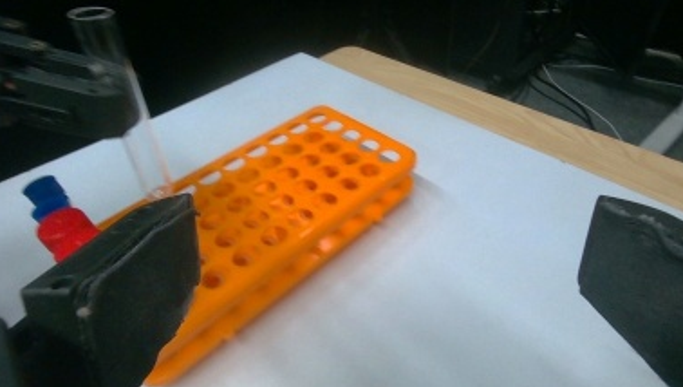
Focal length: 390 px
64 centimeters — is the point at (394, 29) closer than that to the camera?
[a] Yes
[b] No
b
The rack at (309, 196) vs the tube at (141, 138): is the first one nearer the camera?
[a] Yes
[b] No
b
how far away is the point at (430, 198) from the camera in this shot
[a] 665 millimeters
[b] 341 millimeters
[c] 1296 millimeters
b
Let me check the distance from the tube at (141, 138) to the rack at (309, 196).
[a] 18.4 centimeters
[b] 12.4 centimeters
b
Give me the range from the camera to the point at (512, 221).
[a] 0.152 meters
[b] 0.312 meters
b
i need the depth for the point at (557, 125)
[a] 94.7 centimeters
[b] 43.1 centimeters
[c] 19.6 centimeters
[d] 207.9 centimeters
b
